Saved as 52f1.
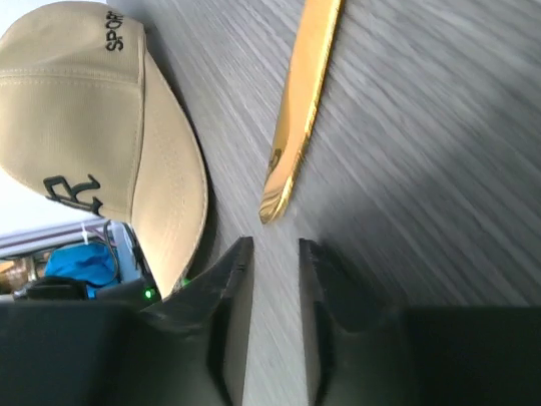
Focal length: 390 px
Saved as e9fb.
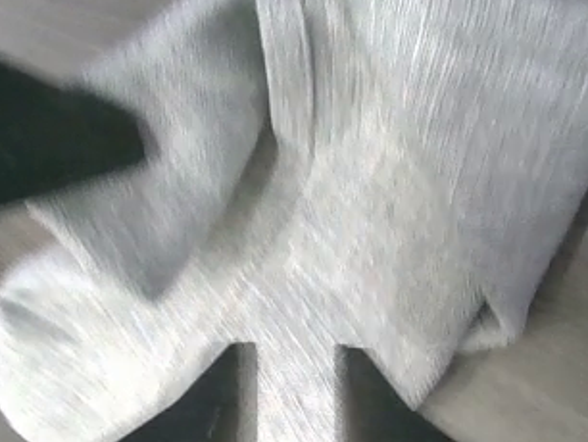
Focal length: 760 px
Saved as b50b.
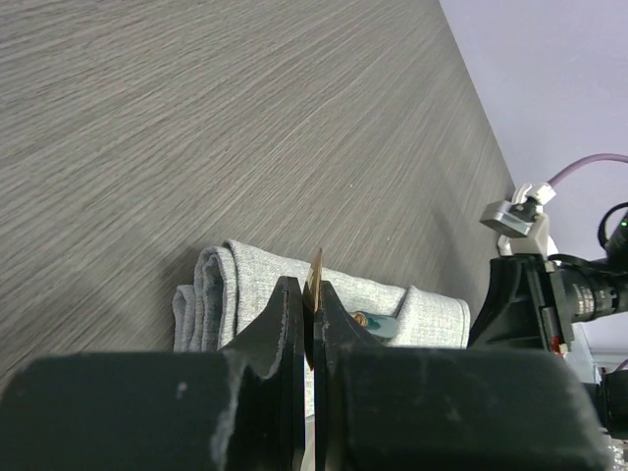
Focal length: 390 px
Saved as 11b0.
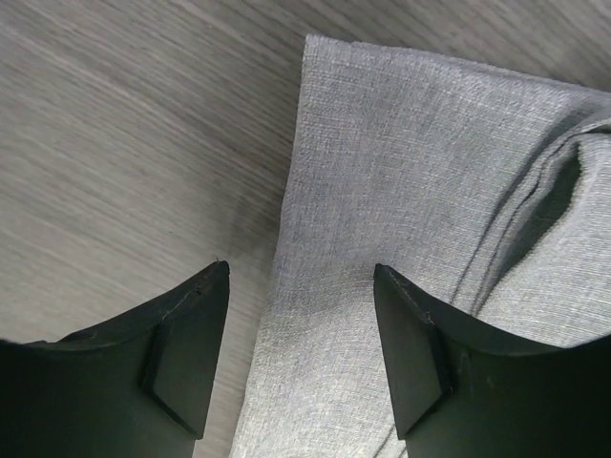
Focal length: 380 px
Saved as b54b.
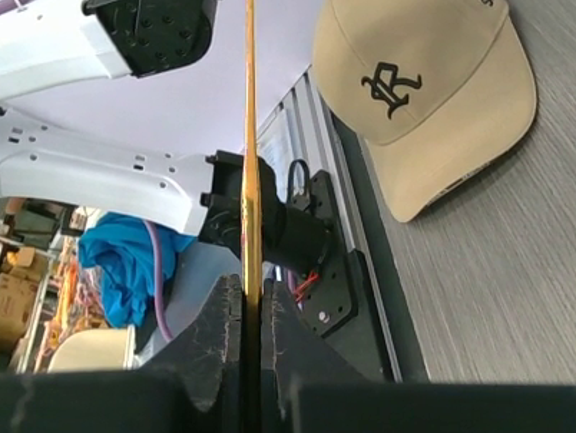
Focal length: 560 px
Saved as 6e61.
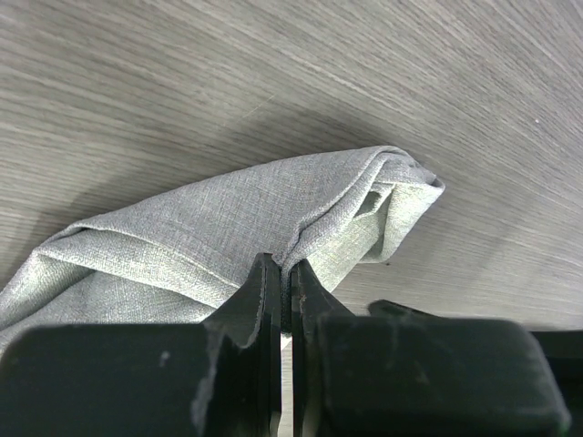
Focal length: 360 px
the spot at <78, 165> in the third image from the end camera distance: 0.142 meters.
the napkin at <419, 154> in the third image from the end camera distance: 0.130 meters.
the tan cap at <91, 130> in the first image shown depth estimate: 0.262 meters.
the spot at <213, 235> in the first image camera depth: 0.251 meters.
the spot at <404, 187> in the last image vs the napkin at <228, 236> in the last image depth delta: 0.027 meters.
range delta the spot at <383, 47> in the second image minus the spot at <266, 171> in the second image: -0.050 meters.
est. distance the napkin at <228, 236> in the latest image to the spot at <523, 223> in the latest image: 0.267 meters.
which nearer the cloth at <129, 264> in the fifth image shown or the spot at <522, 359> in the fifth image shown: The spot at <522, 359> in the fifth image shown.
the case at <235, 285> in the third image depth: 0.189 meters.
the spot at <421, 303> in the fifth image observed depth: 0.455 meters.
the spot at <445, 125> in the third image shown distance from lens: 0.508 meters.
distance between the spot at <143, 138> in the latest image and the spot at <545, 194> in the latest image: 0.309 meters.
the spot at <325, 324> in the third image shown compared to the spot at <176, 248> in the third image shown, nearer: The spot at <325, 324> in the third image shown.
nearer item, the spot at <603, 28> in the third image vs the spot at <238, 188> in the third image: The spot at <238, 188> in the third image.
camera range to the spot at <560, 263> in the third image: 0.377 meters.
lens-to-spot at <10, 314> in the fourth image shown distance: 0.173 meters.
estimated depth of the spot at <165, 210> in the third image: 0.203 meters.
